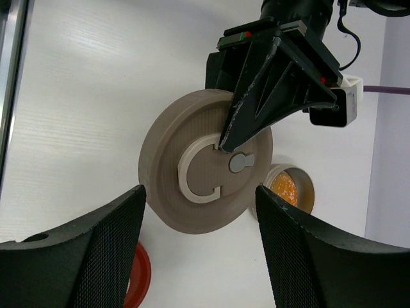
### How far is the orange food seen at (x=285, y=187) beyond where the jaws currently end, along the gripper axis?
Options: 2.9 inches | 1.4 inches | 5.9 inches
5.9 inches

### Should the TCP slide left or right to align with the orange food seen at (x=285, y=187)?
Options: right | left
right

